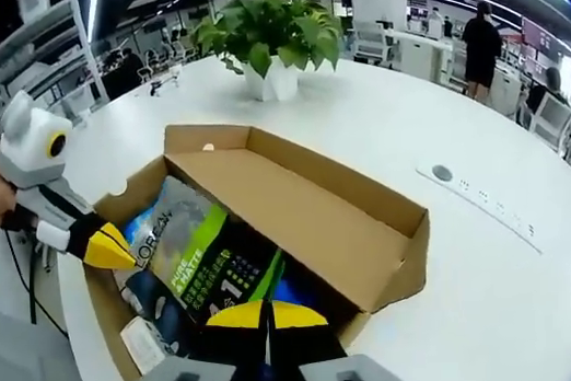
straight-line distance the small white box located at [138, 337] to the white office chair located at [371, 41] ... 3399 millimetres
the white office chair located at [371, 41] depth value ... 2260 millimetres
